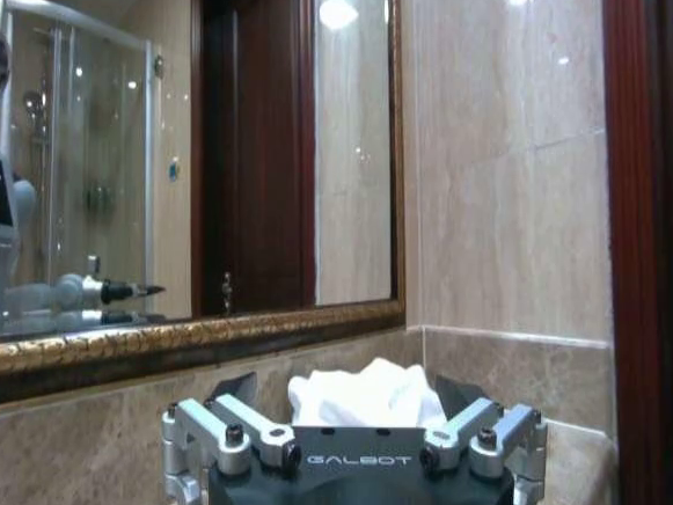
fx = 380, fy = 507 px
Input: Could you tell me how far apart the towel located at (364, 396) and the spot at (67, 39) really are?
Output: About 1986 mm
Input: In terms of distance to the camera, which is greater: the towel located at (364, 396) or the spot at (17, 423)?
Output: The towel located at (364, 396)
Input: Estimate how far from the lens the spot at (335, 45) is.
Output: About 1136 mm
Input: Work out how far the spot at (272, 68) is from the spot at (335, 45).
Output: About 374 mm
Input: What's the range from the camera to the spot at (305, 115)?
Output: About 1197 mm
